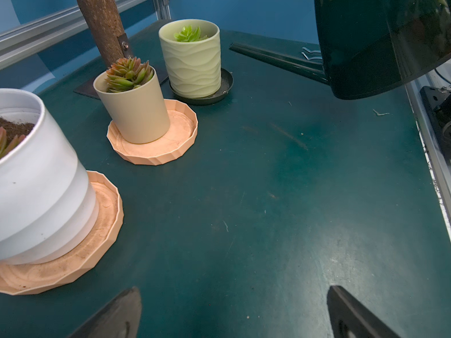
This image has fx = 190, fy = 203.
The separation between the fingertips and the lime succulent at (x=189, y=34) measures forty centimetres.
Relative to the gripper, the wavy pot at (x=193, y=67) is on the left.
Counting only the direction the gripper points, the wavy pot at (x=193, y=67) is ahead of the jaw tips by thirty-one centimetres.
